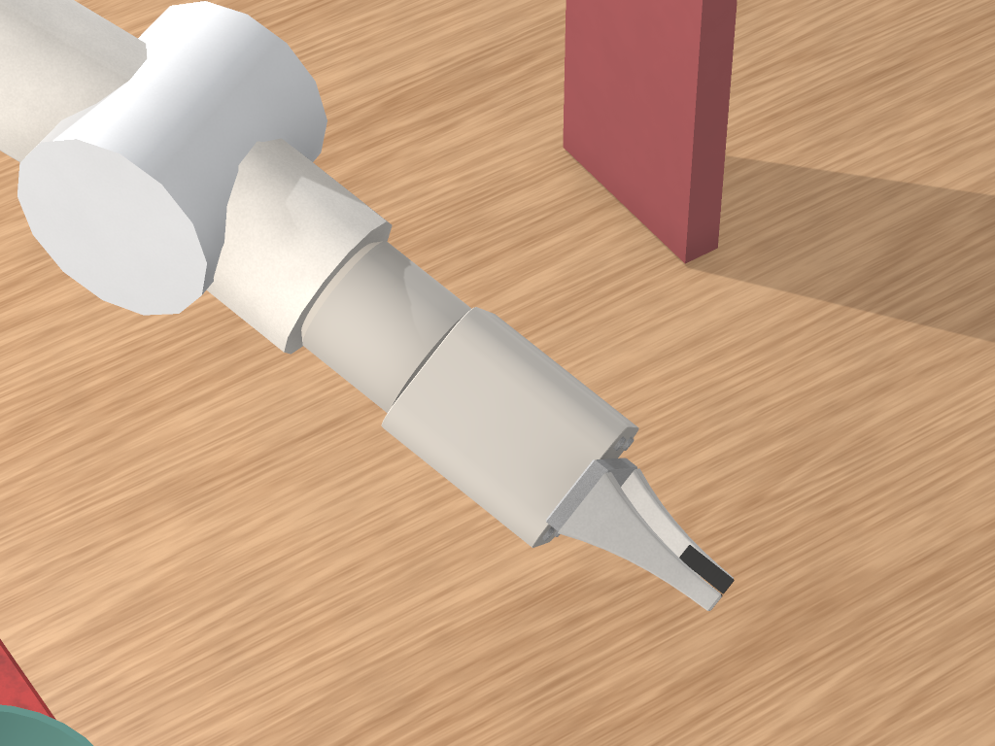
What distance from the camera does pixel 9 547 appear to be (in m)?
2.15

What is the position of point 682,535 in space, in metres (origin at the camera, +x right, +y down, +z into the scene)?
(0.062, 0.055, 0.910)

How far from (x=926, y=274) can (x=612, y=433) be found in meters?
1.57

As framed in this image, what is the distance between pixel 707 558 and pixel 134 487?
52.49 inches

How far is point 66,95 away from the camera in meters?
0.86

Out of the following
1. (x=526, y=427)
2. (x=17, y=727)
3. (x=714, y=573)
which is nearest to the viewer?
(x=526, y=427)

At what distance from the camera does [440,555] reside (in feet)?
7.02

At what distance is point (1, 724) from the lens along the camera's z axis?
3.299ft

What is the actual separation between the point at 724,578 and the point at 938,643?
1.21 meters

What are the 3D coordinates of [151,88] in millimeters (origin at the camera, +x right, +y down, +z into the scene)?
(-110, -90, 858)

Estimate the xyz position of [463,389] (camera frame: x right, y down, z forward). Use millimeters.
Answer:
(-11, 5, 839)

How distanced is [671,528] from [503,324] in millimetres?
97

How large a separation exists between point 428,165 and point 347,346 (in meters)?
1.61

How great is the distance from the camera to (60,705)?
2.04 m

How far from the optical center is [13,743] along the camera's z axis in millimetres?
1006

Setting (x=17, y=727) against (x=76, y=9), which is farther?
(x=17, y=727)

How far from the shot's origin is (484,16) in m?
2.61

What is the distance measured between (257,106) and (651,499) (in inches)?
7.38

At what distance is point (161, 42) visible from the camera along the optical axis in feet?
2.87

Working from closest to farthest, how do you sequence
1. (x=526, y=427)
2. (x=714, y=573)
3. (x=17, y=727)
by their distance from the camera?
(x=526, y=427)
(x=714, y=573)
(x=17, y=727)

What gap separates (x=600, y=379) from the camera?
2274 mm

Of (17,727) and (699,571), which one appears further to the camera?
(17,727)

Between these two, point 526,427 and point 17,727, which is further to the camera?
point 17,727
